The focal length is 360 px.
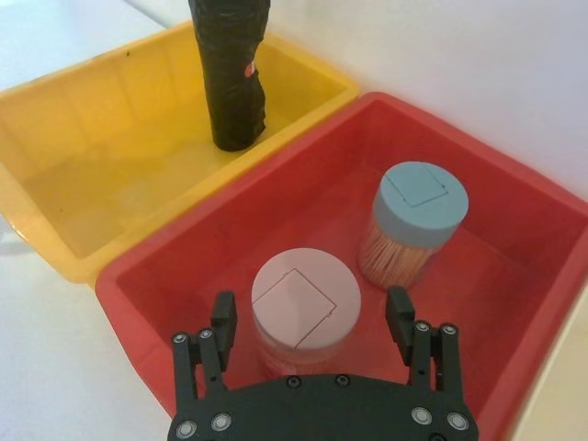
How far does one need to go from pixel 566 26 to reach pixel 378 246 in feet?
0.542

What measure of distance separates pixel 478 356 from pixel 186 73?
337 millimetres

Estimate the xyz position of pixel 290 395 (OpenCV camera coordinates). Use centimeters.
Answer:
(-0.1, 5.2, 10.7)

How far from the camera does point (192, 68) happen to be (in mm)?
347

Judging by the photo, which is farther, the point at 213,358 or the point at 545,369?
the point at 545,369

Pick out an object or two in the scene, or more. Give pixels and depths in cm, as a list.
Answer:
- red plastic bin (183, 248): 20.3 cm
- blue-grey lid (424, 197): 19.9 cm
- ragged-topped black roll (230, 74): 26.7 cm
- pink-lidded round jar (303, 309): 15.6 cm
- yellow bin (93, 118): 30.9 cm

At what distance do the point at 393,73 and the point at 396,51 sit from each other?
1.8 cm

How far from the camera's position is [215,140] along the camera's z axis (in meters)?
0.327

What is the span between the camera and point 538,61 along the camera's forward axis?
0.732 feet

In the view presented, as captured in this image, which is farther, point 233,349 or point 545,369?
point 233,349

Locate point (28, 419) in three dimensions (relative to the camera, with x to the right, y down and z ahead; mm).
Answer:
(-152, 114, 205)

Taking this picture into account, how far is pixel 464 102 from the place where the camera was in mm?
272

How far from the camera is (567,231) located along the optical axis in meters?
0.233

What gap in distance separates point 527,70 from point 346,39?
0.479 ft

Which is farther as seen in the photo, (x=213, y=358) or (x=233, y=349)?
(x=233, y=349)

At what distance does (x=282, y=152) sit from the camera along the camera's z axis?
24.0cm

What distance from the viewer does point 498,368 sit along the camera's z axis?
0.174m

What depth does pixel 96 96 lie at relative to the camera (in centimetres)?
30.2
